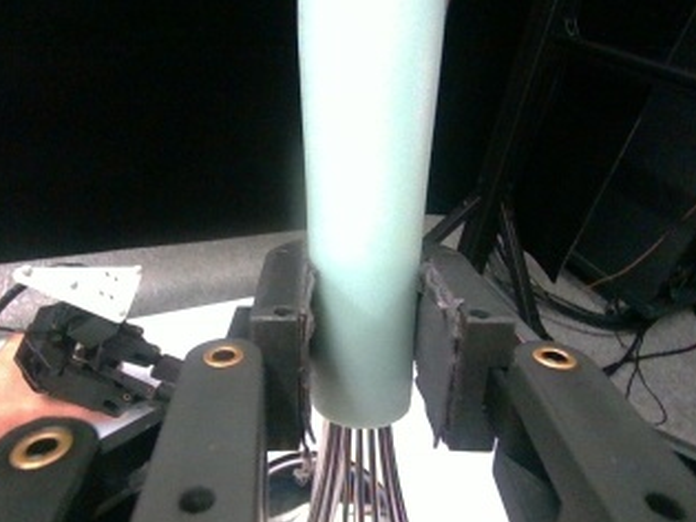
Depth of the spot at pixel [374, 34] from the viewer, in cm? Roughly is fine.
Approximately 8 cm.

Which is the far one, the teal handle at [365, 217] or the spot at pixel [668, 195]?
The spot at pixel [668, 195], by depth.

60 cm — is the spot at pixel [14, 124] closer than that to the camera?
Nope.

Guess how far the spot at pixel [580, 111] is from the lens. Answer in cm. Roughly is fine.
Close to 133 cm.

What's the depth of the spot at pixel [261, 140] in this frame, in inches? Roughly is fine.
The spot at pixel [261, 140] sits about 52 in away.

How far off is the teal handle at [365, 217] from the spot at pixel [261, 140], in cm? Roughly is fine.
Roughly 131 cm.

